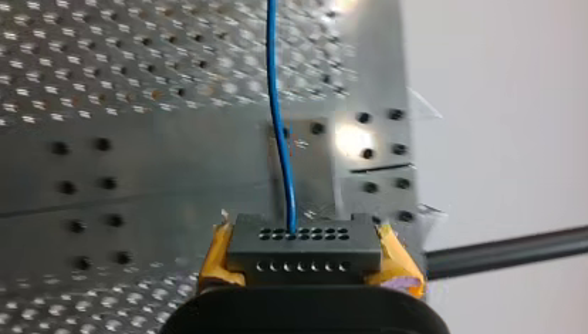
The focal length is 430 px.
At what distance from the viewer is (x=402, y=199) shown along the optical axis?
37.8cm

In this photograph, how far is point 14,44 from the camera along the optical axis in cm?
31.8

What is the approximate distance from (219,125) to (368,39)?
144mm

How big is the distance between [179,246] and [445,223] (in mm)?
262

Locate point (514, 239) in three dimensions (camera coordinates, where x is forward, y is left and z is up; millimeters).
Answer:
(446, -231, -76)

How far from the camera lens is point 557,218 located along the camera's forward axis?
45.3 cm

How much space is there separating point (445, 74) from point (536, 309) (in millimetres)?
260

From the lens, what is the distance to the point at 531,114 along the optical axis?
433 millimetres

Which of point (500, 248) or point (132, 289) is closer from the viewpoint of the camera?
point (132, 289)

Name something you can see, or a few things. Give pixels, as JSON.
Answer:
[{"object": "black connector block", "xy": [300, 246]}, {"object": "thin blue cable", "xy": [277, 104]}]

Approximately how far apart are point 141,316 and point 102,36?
222 mm

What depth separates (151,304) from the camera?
0.350m

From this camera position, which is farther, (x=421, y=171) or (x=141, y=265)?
(x=421, y=171)

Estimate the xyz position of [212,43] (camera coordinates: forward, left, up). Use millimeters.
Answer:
(341, 64, 97)

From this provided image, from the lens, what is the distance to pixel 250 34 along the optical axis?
345 mm

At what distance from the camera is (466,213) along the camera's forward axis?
1.432 feet

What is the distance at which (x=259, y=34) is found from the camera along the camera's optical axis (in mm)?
346
